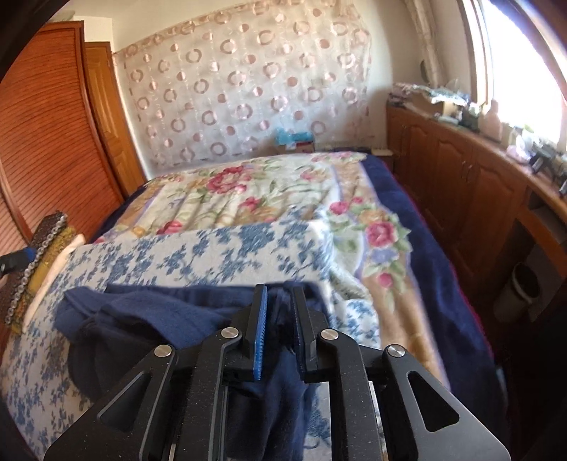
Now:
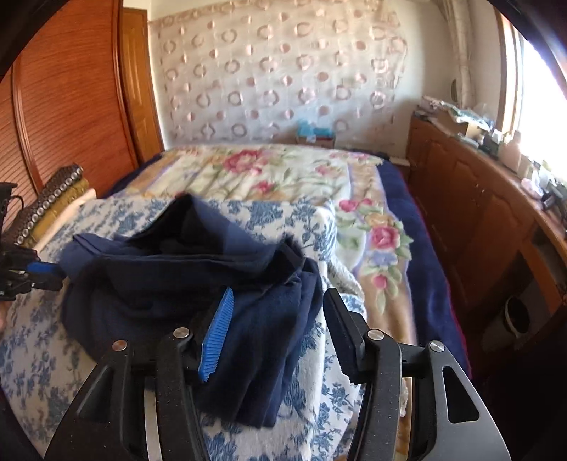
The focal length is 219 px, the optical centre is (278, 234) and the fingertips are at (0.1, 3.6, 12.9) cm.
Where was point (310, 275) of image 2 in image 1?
[315, 303]
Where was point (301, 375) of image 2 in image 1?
[321, 404]
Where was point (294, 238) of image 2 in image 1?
[290, 260]
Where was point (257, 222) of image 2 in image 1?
[250, 249]
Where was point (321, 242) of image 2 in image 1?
[319, 259]
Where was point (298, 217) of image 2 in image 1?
[291, 236]
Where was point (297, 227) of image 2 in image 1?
[292, 247]
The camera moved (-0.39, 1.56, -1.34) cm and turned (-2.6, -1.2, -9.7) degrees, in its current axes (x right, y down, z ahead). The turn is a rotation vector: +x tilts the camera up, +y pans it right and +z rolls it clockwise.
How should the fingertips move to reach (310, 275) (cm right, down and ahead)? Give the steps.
Match in image 1: (315, 303)
Lens distortion: too large to triangulate
Depth by eye: about 17.9 cm
Right of the camera: about 2.8 cm
Down from the camera: about 3.4 cm
Offset = (right, down, depth) - fingertips = (2.8, 3.4, 17.9) - (0.1, 3.6, 12.9) = (2.7, -0.2, 5.0) cm
Would closing now pinch that exact spot? no
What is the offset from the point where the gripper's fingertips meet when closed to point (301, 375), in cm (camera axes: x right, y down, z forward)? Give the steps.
Match in image 1: (321, 404)
Lens distortion: too large to triangulate
Depth by eye: about 13.8 cm
Right of the camera: about 1.7 cm
Down from the camera: about 10.5 cm
Offset = (right, down, depth) - fingertips = (1.7, 10.5, 13.8) - (0.1, 3.6, 12.9) = (1.6, 6.9, 0.9) cm
Would closing now pinch that exact spot? no
